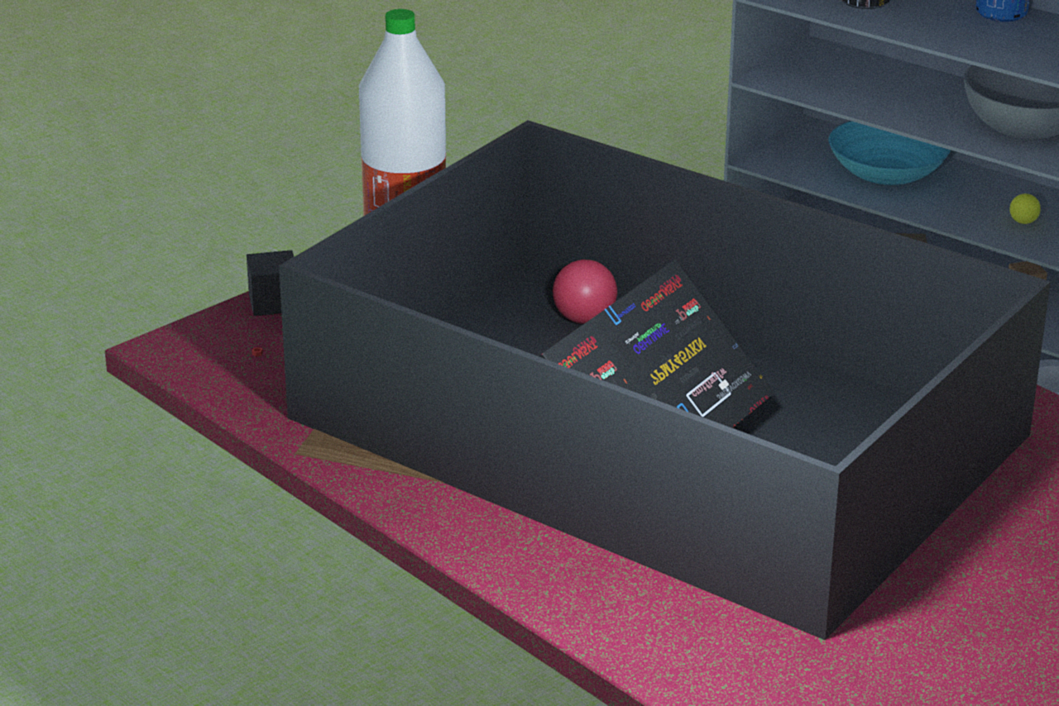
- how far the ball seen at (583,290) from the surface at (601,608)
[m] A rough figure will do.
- Straight line: 0.5 m.
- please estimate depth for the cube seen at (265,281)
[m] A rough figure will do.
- Looks like 2.5 m.
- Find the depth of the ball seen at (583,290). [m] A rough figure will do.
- Estimated at 2.4 m.
